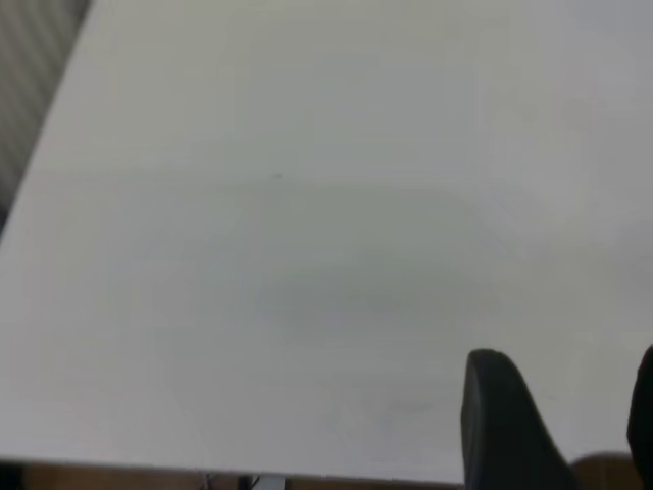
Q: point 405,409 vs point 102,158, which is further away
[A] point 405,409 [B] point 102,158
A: [B]
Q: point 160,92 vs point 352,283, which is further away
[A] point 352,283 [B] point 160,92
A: [B]
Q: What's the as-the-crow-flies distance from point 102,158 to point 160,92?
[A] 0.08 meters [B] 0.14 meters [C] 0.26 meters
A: [A]
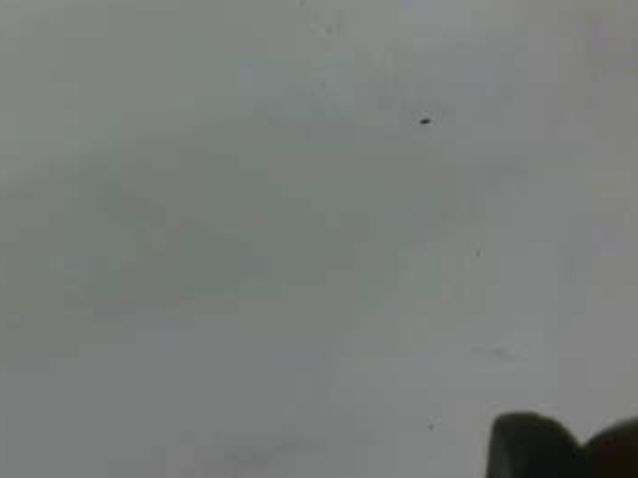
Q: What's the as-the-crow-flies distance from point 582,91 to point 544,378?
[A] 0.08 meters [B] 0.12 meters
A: [B]
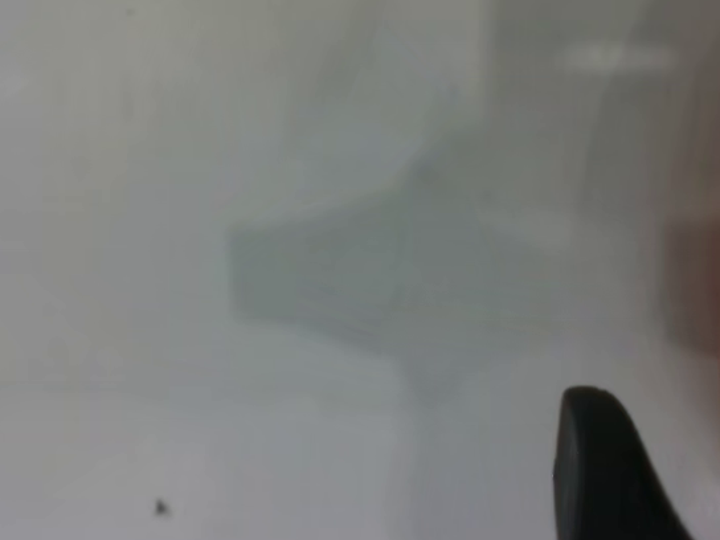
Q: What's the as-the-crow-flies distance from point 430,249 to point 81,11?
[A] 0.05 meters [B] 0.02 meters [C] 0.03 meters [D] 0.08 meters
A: [D]
